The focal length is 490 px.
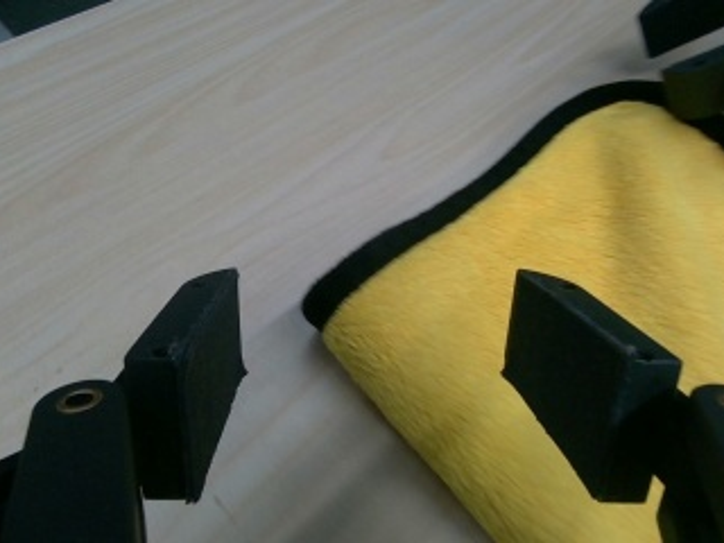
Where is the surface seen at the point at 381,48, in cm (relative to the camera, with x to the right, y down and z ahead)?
(0.9, -11.1, 24.5)

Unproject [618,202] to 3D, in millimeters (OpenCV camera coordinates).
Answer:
(95, -26, 187)

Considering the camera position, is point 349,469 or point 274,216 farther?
point 274,216

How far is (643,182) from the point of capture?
0.624 ft

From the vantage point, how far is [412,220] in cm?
17.2

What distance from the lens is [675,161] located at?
197mm

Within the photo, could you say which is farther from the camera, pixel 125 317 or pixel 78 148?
pixel 78 148

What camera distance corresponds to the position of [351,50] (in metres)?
0.242

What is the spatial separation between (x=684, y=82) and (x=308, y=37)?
166 millimetres

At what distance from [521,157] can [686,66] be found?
6.9 centimetres

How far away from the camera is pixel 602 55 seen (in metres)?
0.250

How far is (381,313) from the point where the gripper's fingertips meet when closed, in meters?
0.028

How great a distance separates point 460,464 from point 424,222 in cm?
8.0

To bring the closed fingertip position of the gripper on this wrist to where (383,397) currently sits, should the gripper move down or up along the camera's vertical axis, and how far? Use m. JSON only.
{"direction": "down", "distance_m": 0.027}

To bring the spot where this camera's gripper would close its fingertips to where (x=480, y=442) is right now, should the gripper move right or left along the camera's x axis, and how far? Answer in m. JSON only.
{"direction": "right", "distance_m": 0.028}

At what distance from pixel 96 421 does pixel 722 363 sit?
6.61 inches

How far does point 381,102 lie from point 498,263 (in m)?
0.098

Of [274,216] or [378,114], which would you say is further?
[378,114]

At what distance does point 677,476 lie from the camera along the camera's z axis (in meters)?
0.069

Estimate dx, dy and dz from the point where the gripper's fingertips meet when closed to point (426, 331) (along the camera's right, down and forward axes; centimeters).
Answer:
(1.6, 1.0, 2.9)

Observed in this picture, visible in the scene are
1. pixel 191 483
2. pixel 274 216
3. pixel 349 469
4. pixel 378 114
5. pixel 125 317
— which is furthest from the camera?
pixel 378 114

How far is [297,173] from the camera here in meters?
0.194

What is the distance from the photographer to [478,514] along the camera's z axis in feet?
0.415

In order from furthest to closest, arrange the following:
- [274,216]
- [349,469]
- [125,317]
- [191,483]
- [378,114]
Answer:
[378,114] → [274,216] → [125,317] → [349,469] → [191,483]

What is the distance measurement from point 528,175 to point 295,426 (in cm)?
12.8

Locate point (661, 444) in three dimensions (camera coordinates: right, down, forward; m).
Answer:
(0.043, 0.025, 0.073)

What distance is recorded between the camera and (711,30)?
21.9 centimetres
